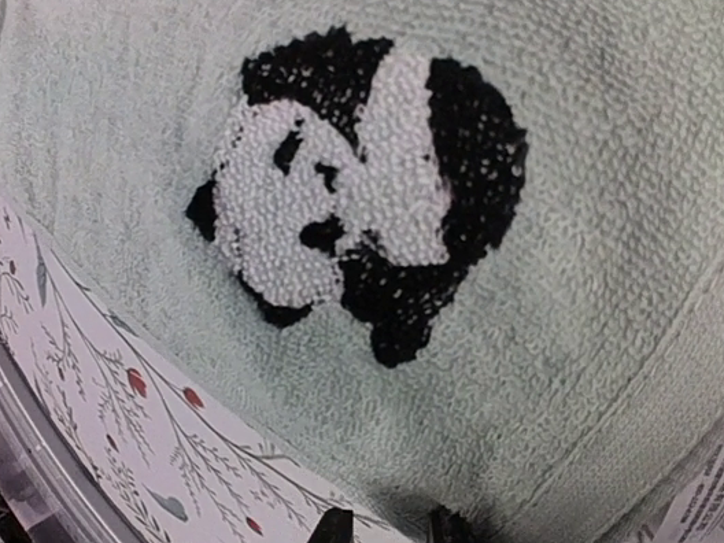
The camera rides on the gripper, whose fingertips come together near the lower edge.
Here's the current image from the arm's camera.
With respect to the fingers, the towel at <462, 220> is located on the right.
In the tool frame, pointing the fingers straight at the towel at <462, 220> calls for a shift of 11 millimeters right and 66 millimeters up.
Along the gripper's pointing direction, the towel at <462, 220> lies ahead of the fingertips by 8 millimeters.
